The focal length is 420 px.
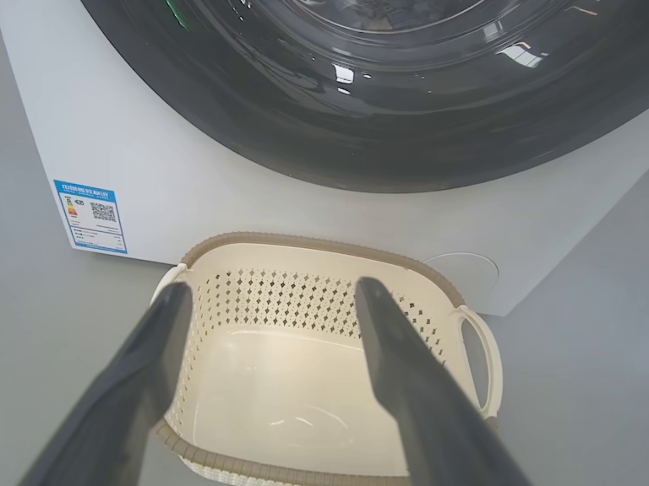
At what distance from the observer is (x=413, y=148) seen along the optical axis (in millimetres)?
334

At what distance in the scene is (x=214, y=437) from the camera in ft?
1.351

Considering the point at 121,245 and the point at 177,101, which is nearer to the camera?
the point at 177,101

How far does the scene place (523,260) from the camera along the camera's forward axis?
494 mm

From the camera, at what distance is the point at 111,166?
1.300 ft

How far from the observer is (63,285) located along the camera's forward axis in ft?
1.573

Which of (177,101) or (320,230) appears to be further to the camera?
(320,230)

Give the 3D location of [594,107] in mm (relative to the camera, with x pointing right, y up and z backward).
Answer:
(190, 96, -300)

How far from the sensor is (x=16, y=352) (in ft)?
1.363

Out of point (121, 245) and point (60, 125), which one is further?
point (121, 245)

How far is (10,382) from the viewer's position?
395 mm

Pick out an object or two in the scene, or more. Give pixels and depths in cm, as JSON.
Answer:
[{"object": "washing machine door", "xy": [421, 136], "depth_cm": 33.0}, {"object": "white washing machine", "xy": [150, 143], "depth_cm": 37.5}, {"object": "round filter cap", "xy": [463, 270], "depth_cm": 50.9}, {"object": "basket", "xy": [328, 249], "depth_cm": 44.0}, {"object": "blue label sticker", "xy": [91, 214], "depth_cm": 44.8}]

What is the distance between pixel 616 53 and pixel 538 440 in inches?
16.10

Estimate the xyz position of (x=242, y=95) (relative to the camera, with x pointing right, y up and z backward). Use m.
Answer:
(-0.063, 0.113, -0.307)

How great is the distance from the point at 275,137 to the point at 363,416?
1.042 ft

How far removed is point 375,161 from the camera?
340 mm

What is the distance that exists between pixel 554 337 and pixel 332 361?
12.75 inches

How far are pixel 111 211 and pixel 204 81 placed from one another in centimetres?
22.7
